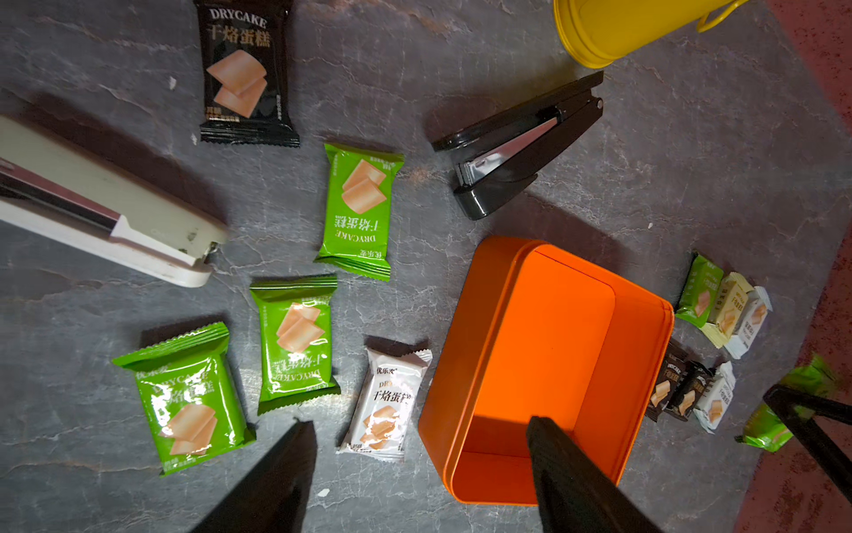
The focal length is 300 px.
(1) Is the black packet at pixel <244, 25> to the gripper's left or to its right?
Solution: Left.
(2) Horizontal and vertical move so the jaws point at the white stapler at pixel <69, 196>?
Solution: Left: 171mm / up: 50mm.
(3) Where do I need to move, side to side and up and down, to be pointing at the white packet at pixel <374, 437>?
Solution: Left: 37mm / down: 125mm.
(4) What's the remaining forward stroke to the white packet at pixel <374, 437>?
Solution: 86mm.
